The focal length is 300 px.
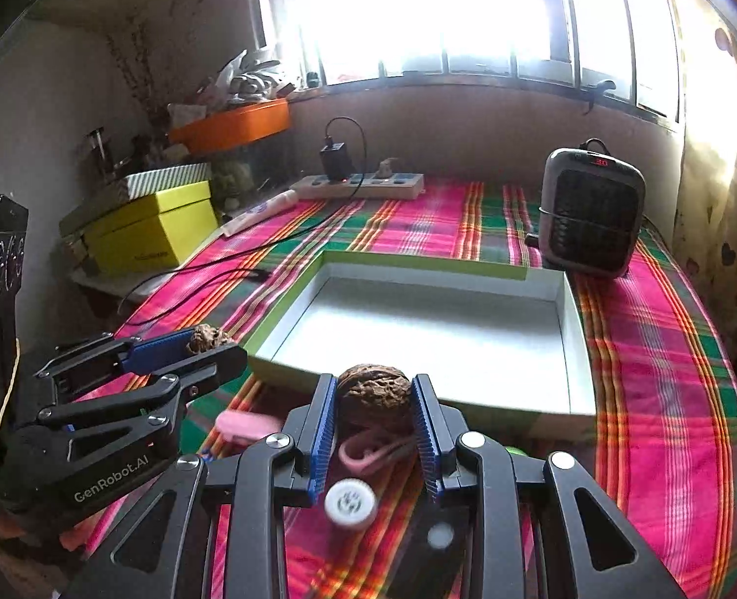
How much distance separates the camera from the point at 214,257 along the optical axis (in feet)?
1.367

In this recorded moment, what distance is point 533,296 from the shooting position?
25.5 centimetres

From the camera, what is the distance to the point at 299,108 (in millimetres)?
597

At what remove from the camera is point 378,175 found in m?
0.514

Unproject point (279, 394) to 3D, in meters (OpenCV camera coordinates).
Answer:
(-0.069, 0.072, 0.217)

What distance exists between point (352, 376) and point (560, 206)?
275 mm

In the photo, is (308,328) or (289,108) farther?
(289,108)

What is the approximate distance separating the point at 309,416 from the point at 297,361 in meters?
0.155

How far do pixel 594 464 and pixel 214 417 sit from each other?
279 mm

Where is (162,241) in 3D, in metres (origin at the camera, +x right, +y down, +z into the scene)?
(-0.329, -0.095, 0.395)

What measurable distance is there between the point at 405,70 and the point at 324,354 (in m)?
0.602

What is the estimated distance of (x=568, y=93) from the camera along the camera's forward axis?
38.9cm

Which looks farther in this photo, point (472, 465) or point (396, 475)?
point (396, 475)

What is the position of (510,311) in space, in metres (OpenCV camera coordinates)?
(0.127, 0.010, 0.249)

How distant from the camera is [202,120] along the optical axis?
0.467m

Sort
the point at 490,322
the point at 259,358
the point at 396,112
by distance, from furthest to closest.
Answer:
1. the point at 396,112
2. the point at 490,322
3. the point at 259,358

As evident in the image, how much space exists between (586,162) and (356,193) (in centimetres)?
37.7

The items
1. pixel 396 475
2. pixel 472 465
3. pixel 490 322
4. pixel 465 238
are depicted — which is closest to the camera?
pixel 472 465

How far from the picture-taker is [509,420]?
0.507 ft

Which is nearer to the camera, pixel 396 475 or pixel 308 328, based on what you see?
pixel 396 475

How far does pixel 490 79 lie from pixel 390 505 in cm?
66.8

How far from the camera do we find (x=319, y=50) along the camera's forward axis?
0.519 meters

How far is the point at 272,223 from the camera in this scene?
0.479 metres
